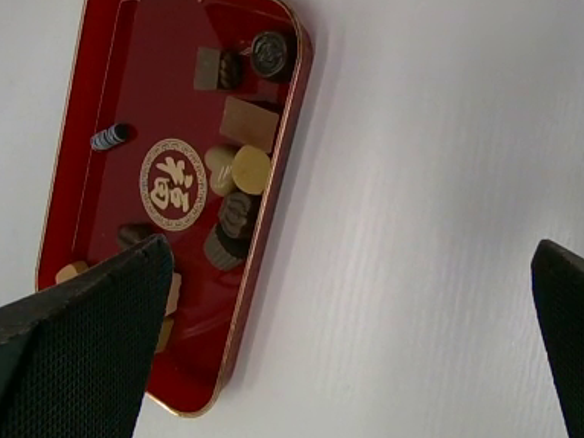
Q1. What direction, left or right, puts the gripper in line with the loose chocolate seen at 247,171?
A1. That's left.

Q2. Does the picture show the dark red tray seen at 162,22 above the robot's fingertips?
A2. Yes.

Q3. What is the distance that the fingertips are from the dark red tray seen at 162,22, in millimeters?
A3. Estimated at 265 millimeters.

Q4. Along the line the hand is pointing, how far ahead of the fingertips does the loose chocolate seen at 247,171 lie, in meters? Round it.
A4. Around 0.12 meters forward.

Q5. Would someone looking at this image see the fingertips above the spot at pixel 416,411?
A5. Yes.

